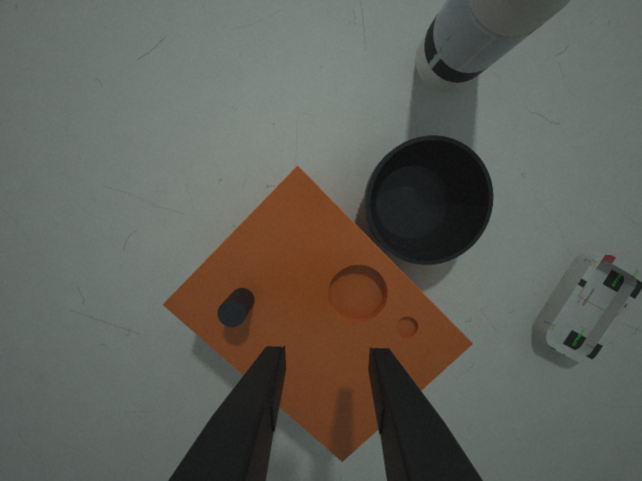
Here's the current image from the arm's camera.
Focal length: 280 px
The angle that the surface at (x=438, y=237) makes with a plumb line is 34°.
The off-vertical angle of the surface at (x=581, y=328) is 90°.
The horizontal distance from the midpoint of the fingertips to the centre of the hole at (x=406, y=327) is 4 cm.
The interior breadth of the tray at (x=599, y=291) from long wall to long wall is 3 cm.
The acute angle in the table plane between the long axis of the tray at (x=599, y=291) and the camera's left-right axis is 62°.
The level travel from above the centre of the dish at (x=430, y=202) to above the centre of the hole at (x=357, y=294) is 7 cm.
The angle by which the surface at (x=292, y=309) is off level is 0°.
